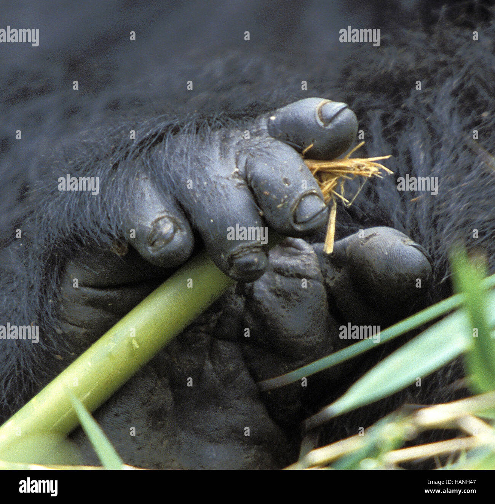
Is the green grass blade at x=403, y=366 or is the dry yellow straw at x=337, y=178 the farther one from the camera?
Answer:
The dry yellow straw.
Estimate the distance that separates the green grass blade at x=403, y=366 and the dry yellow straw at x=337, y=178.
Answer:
20.2 cm.
